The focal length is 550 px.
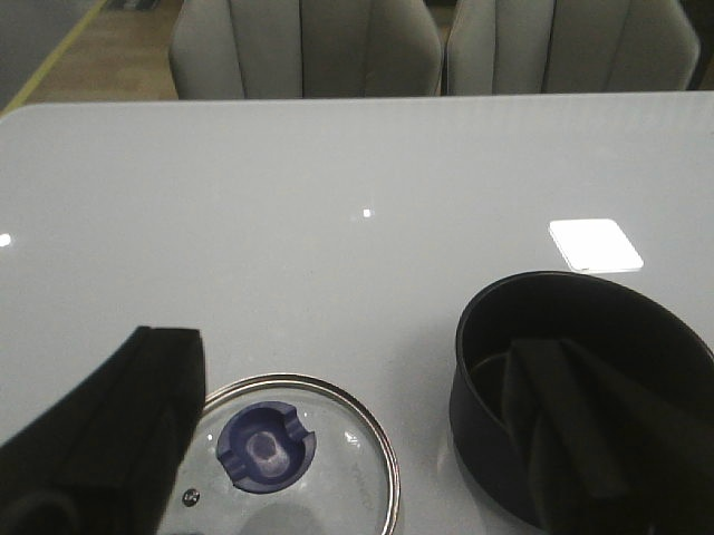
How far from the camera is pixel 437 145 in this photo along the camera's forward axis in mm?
743

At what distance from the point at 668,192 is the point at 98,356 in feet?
2.13

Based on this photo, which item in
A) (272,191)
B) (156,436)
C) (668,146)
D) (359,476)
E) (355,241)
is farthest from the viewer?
(668,146)

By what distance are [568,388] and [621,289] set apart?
1.155ft

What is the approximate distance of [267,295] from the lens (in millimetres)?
519

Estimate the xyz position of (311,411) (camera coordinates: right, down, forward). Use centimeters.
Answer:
(-3.5, 12.8, 42.3)

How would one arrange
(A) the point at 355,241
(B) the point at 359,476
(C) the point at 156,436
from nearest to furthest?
(C) the point at 156,436, (B) the point at 359,476, (A) the point at 355,241

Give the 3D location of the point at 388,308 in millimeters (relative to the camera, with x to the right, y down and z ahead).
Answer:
(29, 59, 509)

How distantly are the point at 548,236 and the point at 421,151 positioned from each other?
214mm

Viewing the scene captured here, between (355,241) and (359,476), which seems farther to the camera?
(355,241)

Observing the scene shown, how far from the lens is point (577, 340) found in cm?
44.5

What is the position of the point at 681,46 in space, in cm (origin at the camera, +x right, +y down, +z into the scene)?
(58.9, -36.2, 101.1)

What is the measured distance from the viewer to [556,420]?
0.09 meters

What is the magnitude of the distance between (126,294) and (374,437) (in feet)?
0.88

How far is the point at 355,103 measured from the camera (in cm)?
83.0

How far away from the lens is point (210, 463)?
392 millimetres

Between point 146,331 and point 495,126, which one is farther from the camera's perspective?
point 495,126

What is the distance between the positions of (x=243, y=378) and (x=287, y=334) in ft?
0.18

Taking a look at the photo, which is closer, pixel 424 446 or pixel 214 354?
pixel 424 446

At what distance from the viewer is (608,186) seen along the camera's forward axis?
67.9 centimetres

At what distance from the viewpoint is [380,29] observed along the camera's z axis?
1.01m

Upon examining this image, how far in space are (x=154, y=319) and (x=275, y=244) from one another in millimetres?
143

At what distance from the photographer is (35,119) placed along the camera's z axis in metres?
0.75
